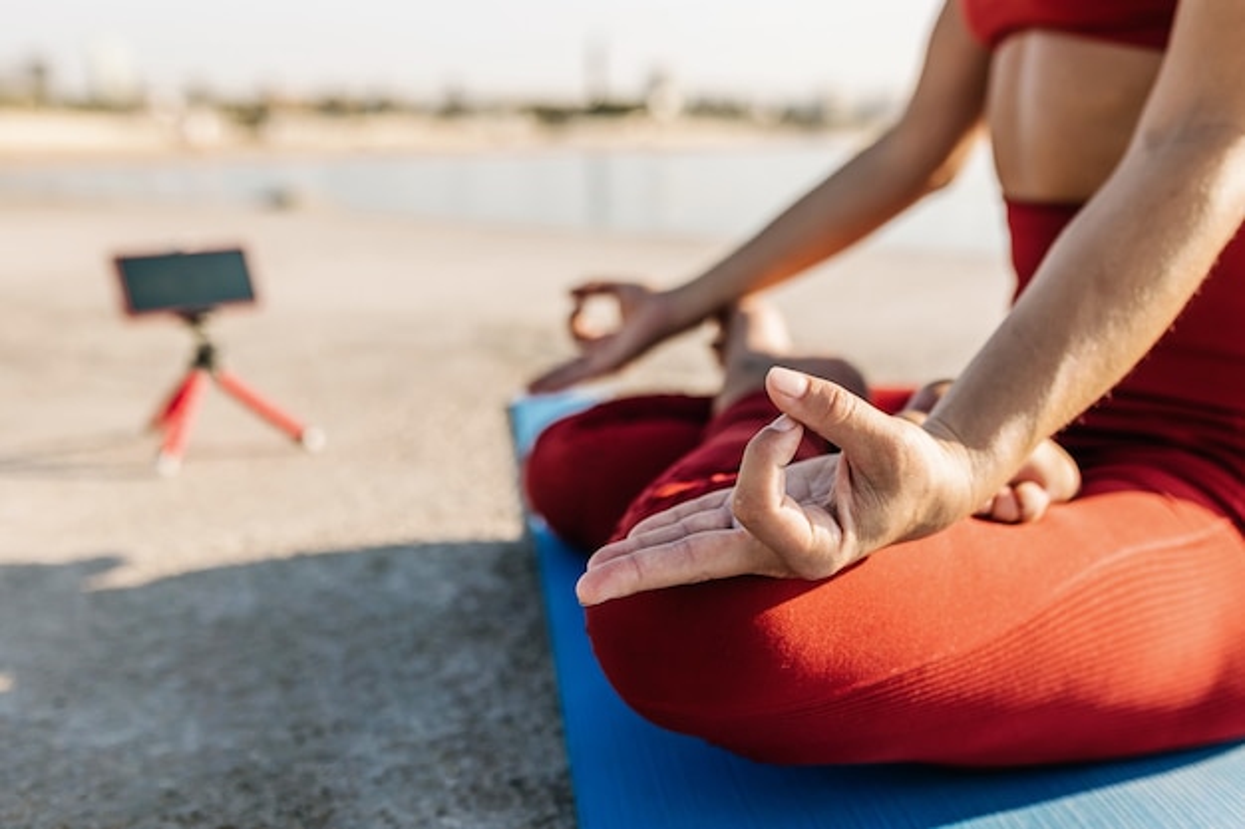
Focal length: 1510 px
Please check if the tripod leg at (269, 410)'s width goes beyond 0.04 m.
no
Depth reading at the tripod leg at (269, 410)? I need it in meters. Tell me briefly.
Somewhere near 1.53 m.
